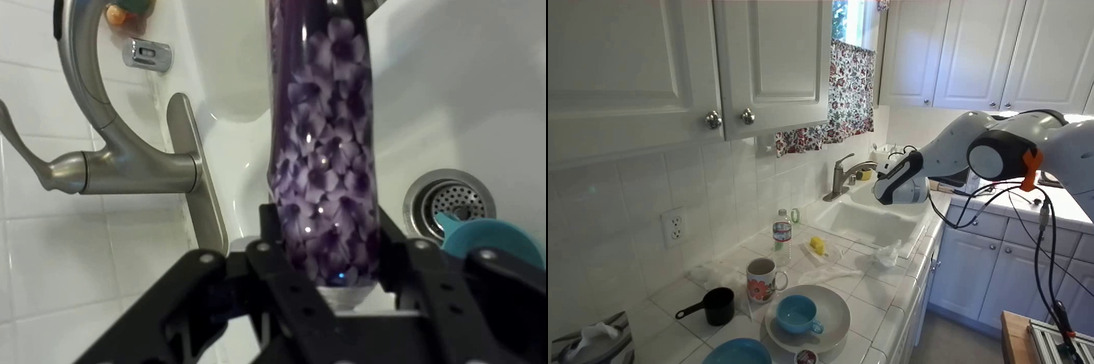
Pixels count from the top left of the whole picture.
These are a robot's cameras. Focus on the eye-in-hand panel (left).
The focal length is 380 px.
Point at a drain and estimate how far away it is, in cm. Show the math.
Location: (452, 199)
Endpoints: (404, 223), (483, 184)
Apparent size = sqrt((483 - 404)^2 + (223 - 184)^2) = 88 px
Actual size: about 10.0 cm
Distance = focal length * actual size / apparent size = 380 * 10.0 / 88 = 43.2 cm
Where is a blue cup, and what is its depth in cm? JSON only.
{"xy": [493, 237], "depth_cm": 39.9}
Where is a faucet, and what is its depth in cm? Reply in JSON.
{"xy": [140, 172], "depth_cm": 45.9}
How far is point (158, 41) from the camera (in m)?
0.612
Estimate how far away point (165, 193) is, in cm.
56.2
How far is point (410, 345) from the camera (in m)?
0.086
